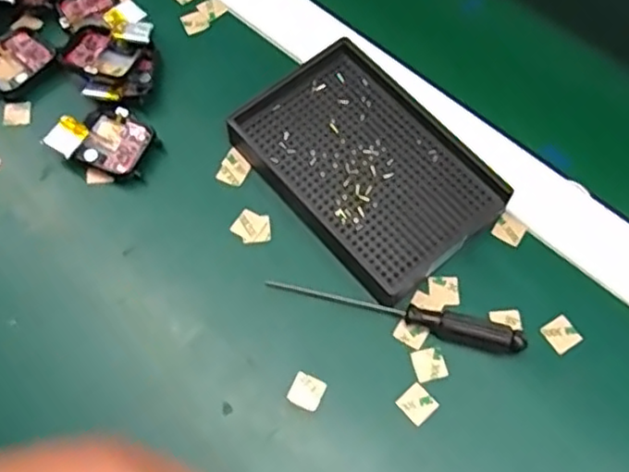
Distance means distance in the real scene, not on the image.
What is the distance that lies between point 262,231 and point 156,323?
0.074 metres

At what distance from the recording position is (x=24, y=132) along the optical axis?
38.8cm

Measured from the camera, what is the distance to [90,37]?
38.8 centimetres

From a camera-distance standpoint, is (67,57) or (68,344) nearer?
(68,344)

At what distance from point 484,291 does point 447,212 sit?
0.153ft

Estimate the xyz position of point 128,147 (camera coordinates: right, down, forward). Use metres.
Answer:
(-0.106, -0.050, 0.371)

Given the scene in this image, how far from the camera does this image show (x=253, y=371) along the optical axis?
1.077 ft

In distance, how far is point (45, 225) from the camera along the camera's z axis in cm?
35.7

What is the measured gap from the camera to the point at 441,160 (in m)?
0.364

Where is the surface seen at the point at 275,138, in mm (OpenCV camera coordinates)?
(-22, -55, 368)

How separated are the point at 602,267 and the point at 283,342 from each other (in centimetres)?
17.7

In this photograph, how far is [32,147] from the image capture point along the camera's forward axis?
38.2 cm

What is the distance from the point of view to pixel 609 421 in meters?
0.321

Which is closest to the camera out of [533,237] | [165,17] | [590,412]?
[590,412]

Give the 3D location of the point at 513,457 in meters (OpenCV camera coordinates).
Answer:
(0.096, 0.106, 0.314)

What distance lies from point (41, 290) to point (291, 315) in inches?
5.21

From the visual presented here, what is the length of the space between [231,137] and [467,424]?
201 millimetres

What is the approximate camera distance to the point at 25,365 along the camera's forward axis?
13.12 inches

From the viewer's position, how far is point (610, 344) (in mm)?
336

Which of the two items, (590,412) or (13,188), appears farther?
(13,188)

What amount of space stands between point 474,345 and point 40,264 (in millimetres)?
231

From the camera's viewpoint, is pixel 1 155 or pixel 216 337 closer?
pixel 216 337

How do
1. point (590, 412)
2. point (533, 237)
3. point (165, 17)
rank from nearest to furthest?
point (590, 412) → point (533, 237) → point (165, 17)
